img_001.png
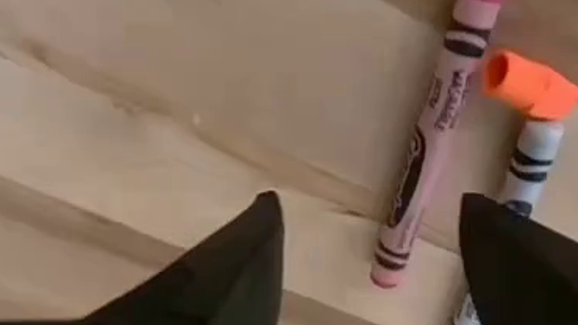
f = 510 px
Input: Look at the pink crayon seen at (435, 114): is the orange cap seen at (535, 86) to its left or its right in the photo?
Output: Right
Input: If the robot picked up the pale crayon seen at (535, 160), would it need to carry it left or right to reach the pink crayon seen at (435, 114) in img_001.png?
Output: Left
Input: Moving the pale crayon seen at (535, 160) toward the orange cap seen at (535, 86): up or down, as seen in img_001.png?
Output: Up
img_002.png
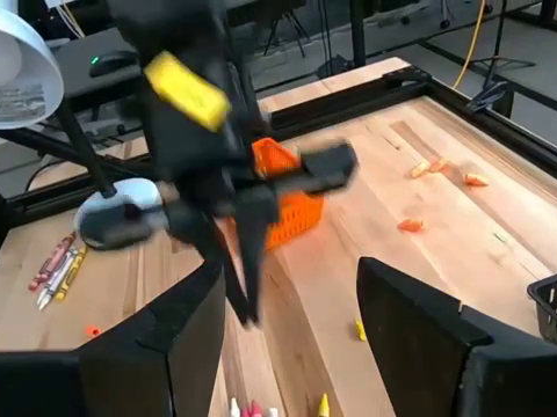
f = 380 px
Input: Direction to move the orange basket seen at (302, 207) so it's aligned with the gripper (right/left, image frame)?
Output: Left
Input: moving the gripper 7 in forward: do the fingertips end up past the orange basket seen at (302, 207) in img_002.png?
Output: No
